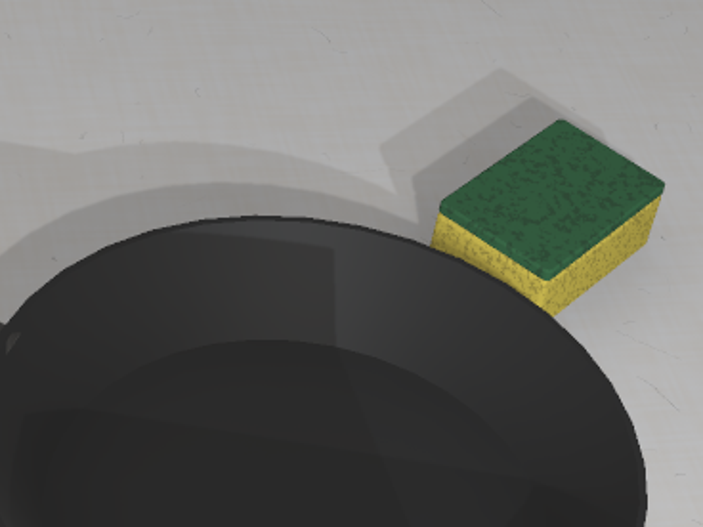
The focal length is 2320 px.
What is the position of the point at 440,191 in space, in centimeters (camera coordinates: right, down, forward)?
(3.8, -3.1, 100.7)

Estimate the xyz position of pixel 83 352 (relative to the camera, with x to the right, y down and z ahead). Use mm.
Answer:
(-99, 33, 870)

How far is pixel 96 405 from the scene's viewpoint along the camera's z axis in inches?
34.36

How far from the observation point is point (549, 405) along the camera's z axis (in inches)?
34.70

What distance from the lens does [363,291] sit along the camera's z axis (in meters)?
0.913

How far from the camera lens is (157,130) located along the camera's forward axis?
1.006 metres

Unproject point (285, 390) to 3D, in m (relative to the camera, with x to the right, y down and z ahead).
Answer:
(-0.025, 0.049, 0.895)

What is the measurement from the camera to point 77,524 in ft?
2.716

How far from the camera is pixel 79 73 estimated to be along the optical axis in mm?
1027

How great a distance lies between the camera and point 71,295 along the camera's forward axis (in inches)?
34.05

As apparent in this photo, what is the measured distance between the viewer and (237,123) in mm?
1019

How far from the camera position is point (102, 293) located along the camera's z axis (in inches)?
34.47
